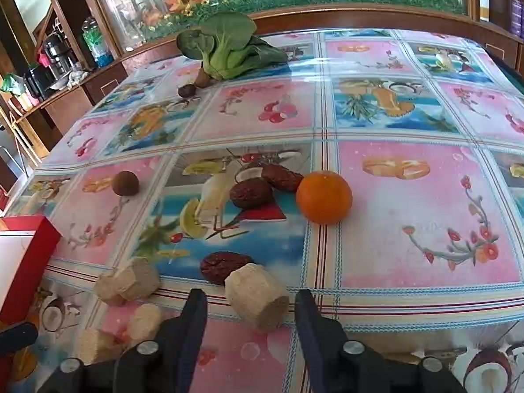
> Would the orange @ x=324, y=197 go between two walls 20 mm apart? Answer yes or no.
no
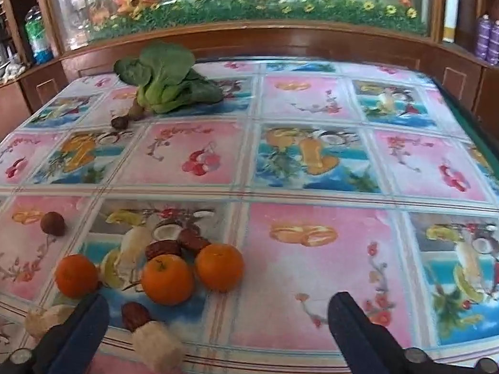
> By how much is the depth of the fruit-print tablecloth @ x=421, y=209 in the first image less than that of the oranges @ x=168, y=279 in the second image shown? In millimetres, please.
30
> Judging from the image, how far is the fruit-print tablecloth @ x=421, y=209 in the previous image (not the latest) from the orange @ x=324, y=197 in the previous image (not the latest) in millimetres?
69
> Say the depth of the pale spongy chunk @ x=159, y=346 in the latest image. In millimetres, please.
152
